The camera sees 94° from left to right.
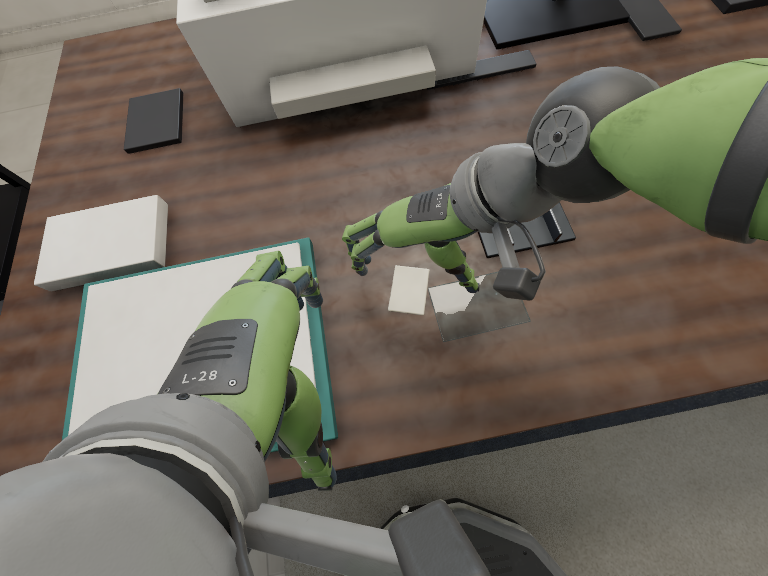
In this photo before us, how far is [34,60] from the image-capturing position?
2058 mm

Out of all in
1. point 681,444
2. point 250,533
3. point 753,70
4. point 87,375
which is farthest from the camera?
point 681,444

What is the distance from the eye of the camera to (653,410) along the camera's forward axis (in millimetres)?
1133

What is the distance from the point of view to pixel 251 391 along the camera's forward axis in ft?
0.462

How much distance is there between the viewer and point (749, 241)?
6.79 inches

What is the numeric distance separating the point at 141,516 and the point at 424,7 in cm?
65.3

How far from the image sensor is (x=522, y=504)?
1.067 metres

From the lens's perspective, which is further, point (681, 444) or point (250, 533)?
point (681, 444)

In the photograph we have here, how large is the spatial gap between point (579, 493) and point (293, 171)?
46.55 inches

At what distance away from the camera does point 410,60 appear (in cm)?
56.8

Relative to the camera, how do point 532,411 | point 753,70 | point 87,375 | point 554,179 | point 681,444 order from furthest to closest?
point 681,444 → point 87,375 → point 532,411 → point 554,179 → point 753,70

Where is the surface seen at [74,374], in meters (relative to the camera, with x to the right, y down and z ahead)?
(-0.412, 0.115, 0.479)

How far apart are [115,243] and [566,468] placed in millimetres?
1267

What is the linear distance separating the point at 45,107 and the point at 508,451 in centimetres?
273.5

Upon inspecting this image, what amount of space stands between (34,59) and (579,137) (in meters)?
3.071

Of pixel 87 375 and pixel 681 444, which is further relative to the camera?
pixel 681 444

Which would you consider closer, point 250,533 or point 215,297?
point 250,533

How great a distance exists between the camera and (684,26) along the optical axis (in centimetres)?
66.2

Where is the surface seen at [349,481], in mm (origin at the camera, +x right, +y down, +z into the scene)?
(-108, 605, 1125)

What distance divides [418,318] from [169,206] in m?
0.452

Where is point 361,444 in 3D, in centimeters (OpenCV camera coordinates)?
(-2.7, 19.1, 43.8)

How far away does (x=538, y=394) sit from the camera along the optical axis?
444 millimetres

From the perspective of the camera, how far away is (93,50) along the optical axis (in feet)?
2.524
